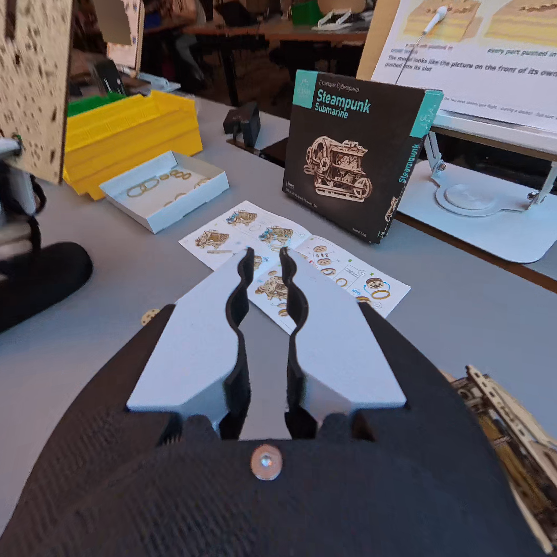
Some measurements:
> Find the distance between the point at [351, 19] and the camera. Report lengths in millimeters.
1738 millimeters
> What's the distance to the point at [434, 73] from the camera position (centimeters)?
29.4 centimeters
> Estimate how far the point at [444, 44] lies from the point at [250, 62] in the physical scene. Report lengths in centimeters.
553.1 centimeters
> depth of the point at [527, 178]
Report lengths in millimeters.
1071 millimeters
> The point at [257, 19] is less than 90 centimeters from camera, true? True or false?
False
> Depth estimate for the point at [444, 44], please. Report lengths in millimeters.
284 millimeters
